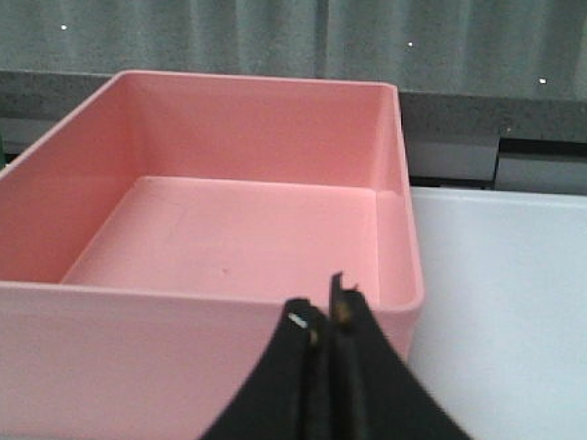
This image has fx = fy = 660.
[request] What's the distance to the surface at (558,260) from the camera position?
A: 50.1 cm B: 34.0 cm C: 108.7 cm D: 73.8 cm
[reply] A: 50.1 cm
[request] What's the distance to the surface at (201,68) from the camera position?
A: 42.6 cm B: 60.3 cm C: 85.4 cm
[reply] B: 60.3 cm
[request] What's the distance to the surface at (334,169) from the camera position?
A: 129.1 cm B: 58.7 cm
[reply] B: 58.7 cm
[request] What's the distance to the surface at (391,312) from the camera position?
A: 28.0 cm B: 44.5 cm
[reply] A: 28.0 cm
